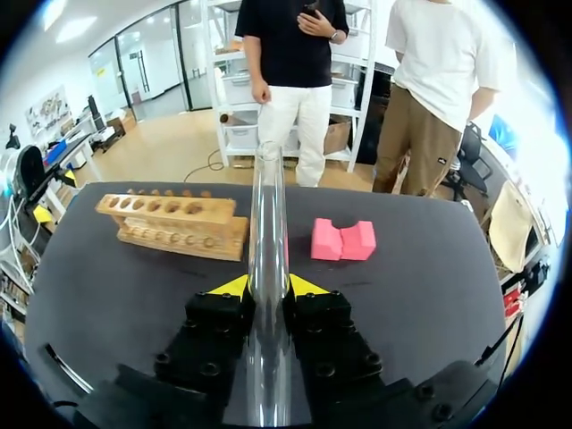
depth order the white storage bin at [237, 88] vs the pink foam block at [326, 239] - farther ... the white storage bin
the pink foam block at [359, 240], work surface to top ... 40 mm
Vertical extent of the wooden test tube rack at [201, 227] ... 86 mm
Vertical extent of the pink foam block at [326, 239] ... 38 mm
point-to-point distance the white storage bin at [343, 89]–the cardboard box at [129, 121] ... 3857 mm
